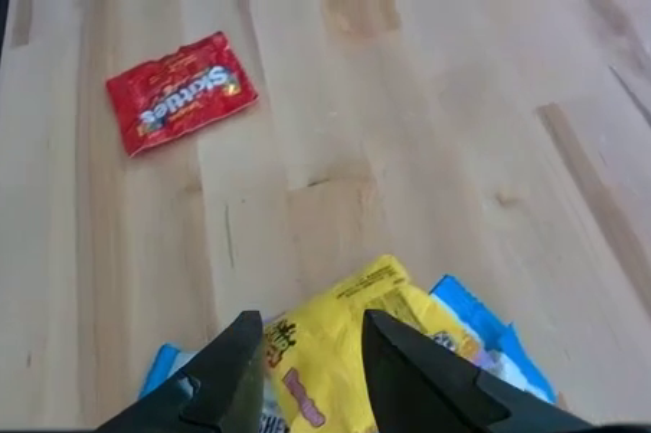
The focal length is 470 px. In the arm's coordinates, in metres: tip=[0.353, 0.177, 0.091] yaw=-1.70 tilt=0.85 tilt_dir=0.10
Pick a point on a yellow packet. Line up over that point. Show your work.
Yellow packet: at (336, 350)
Going straight down, the gripper lands at: (357, 389)
Offset right in the picture: about -0.007 m
Offset up in the picture: about 0.014 m
Picture right, in the arm's axes = (cos(yaw), sin(yaw)) = (cos(-1.70), sin(-1.70)) = (-0.129, -0.992)
Picture up, in the arm's axes = (-sin(yaw), cos(yaw)) = (0.992, -0.129)
Move = offset right * picture right + offset up * picture up = -0.007 * (-0.129, -0.992) + 0.014 * (0.992, -0.129) = (0.015, 0.005) m
New position = tip + move = (0.353, 0.177) + (0.015, 0.005) = (0.368, 0.182) m
Length of the move = sqrt(0.015^2 + 0.005^2) = 0.016 m
Lined up before the move (within 0.02 m)? 0.016 < 0.02, so yes
